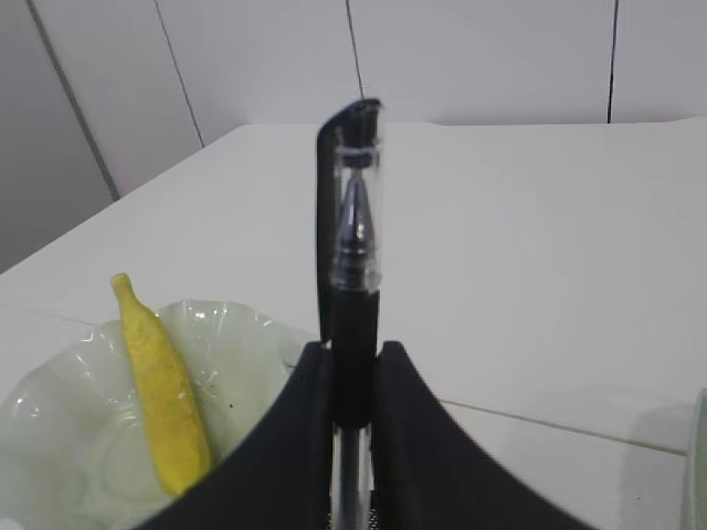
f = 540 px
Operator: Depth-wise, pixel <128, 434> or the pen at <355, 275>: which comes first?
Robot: pen at <355, 275>
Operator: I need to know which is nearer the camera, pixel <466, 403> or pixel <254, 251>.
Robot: pixel <466, 403>
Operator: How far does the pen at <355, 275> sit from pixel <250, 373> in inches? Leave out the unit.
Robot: 14.0
